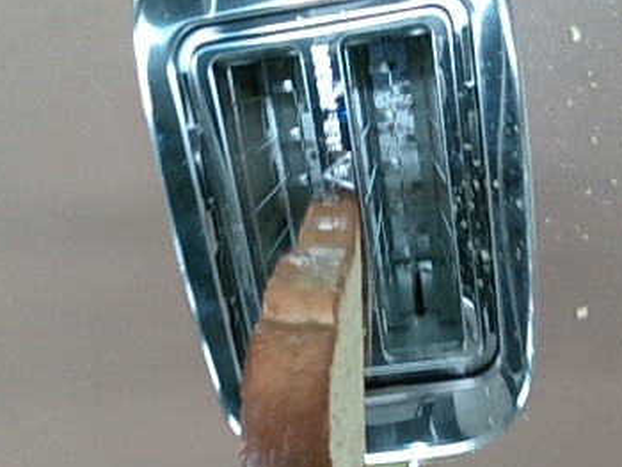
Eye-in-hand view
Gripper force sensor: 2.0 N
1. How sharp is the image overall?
Slightly soft and grainy
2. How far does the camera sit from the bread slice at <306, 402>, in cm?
13.3 cm
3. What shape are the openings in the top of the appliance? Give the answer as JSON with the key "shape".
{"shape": "rectangular"}
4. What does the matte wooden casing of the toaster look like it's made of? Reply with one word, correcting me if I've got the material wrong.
Metal
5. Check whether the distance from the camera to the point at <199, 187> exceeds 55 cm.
No
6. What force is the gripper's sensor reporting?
The gripper's force sensor reads 2.0 N.
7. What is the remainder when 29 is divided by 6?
It's 5
